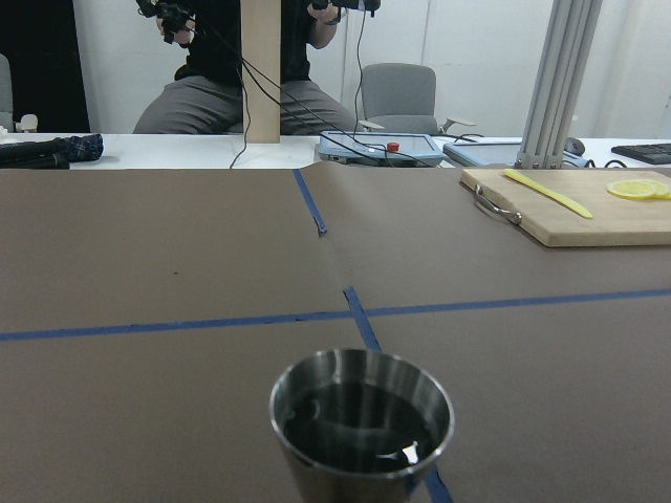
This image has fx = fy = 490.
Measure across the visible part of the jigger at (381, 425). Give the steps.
Real size ≈ 4.7 cm
Opposite edges: (272, 425), (453, 425)
Apparent size = 453 − 272 = 181 px
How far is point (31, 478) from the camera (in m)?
0.236
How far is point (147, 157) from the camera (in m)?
1.113
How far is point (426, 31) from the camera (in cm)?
252.3
